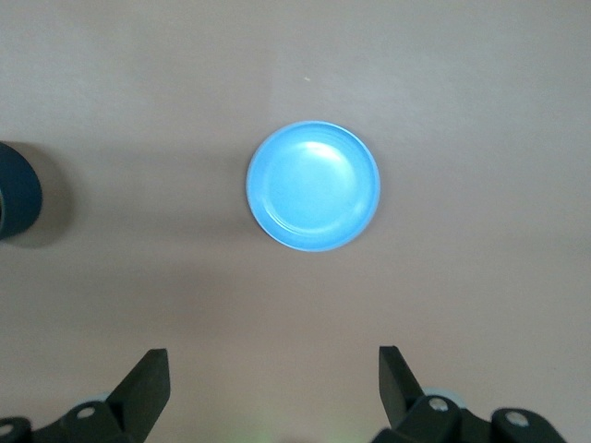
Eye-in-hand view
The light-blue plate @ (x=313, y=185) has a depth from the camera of 0.547 meters.
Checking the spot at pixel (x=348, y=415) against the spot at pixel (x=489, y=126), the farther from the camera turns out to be the spot at pixel (x=348, y=415).
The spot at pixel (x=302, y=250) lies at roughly 0.561 meters from the camera.
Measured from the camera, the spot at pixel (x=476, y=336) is 0.615 meters away.
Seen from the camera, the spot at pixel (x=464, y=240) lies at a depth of 0.571 meters.
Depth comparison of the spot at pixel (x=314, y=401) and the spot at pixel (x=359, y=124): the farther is the spot at pixel (x=314, y=401).
